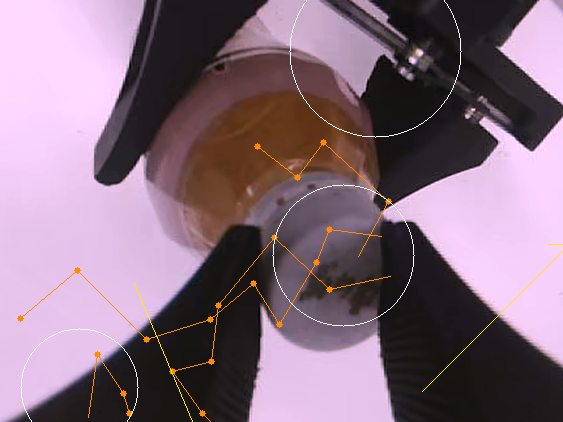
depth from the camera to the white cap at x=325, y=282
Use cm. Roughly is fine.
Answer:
12 cm
